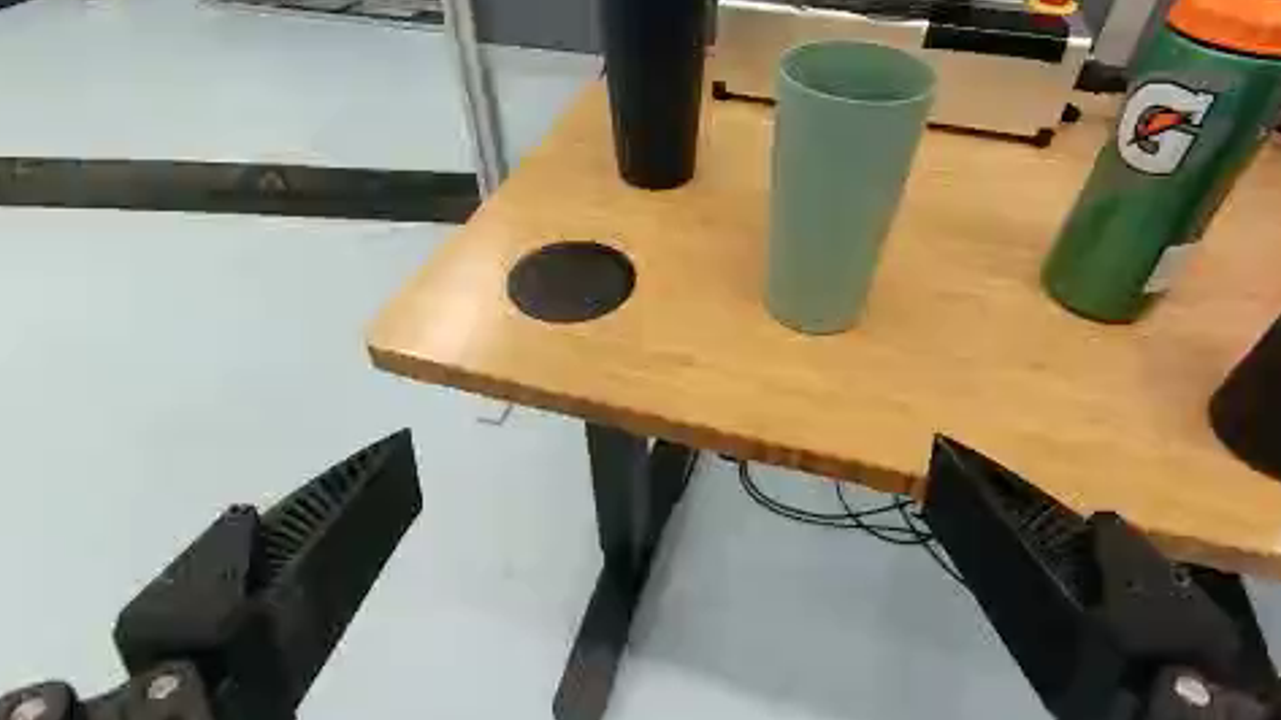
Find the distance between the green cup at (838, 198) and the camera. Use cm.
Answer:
35.7
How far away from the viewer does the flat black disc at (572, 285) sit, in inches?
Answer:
18.4
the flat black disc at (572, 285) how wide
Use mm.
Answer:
92
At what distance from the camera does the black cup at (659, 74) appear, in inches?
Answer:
19.4
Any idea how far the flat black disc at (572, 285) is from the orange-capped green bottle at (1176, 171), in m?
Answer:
0.381
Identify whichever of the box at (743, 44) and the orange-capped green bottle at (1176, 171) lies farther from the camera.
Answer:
box
